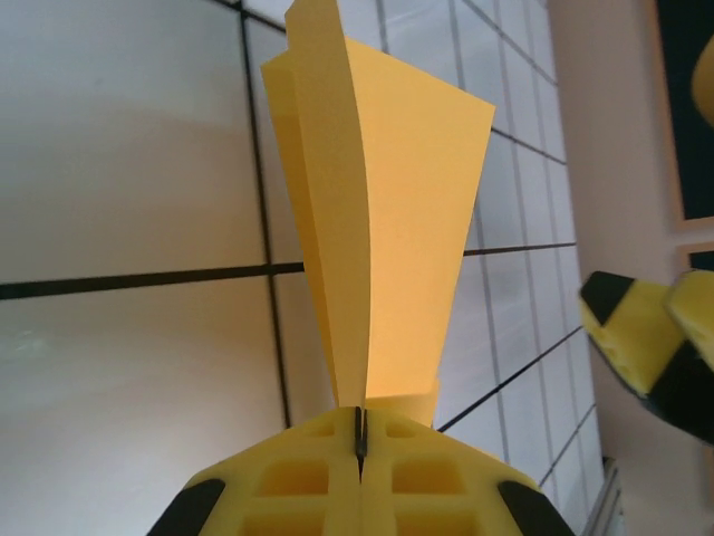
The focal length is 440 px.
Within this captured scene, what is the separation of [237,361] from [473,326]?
190mm

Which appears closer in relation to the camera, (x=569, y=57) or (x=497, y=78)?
(x=497, y=78)

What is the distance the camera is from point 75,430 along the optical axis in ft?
0.37

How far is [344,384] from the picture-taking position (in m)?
0.11

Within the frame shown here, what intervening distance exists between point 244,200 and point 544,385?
35.1 centimetres

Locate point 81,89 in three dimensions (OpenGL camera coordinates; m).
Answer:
(-0.076, 0.050, -0.121)

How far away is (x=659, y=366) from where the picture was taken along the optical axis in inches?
8.32

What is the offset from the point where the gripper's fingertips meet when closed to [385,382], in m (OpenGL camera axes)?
(0.008, 0.001, -0.037)

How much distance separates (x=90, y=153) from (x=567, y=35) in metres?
0.67

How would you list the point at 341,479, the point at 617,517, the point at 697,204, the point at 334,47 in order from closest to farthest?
the point at 341,479 < the point at 334,47 < the point at 697,204 < the point at 617,517

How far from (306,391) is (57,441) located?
0.09m

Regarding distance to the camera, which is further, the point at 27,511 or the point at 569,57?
the point at 569,57

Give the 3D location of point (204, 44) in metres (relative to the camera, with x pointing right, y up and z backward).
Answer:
(-0.053, 0.079, -0.154)

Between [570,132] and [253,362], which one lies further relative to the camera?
[570,132]

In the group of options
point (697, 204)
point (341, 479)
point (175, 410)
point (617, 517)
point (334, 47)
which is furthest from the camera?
point (617, 517)

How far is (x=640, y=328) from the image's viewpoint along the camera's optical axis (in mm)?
212

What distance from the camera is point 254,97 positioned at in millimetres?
169

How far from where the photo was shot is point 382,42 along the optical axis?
245mm

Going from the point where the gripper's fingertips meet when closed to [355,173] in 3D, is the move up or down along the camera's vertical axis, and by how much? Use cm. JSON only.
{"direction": "up", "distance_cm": 5.5}

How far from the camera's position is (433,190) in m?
0.12

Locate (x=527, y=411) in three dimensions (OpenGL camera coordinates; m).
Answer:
(0.142, -0.116, -0.362)

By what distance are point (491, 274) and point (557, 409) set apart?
0.620 feet

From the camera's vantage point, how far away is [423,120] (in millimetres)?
115

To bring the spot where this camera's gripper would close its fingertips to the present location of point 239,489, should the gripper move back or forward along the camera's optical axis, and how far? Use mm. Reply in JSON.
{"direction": "back", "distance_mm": 33}

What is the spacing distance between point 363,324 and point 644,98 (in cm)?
62.9

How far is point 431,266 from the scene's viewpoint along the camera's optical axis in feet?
0.43

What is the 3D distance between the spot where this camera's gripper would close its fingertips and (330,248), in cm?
4.1
